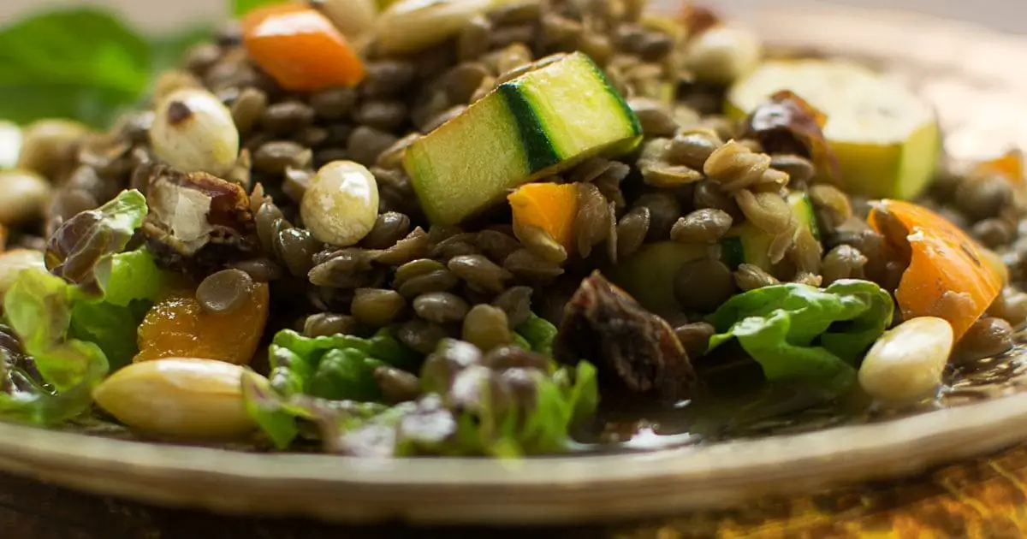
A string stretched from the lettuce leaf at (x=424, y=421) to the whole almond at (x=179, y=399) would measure 37 mm.
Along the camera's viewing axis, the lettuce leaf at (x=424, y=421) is 198 mm out.
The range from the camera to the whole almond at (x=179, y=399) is 212 mm.
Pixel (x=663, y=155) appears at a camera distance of 242 mm.
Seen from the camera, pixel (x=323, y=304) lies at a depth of 234 mm.
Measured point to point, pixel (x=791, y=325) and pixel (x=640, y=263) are 25 mm apart.
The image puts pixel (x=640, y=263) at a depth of 237 mm.
